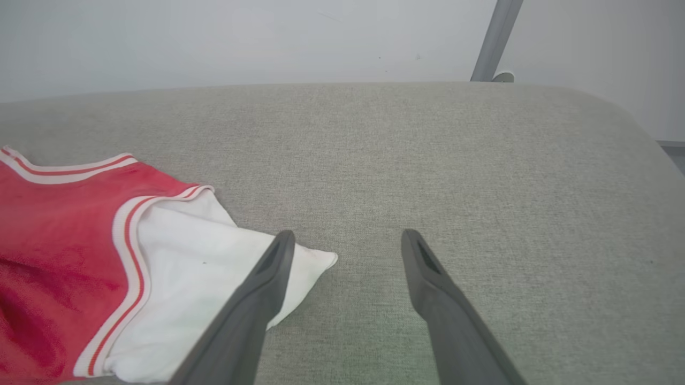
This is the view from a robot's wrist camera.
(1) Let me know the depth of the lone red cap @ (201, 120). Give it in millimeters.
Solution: not in this picture
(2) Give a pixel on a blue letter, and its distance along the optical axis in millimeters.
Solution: not in this picture
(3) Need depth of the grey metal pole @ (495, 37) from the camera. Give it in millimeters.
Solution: 442
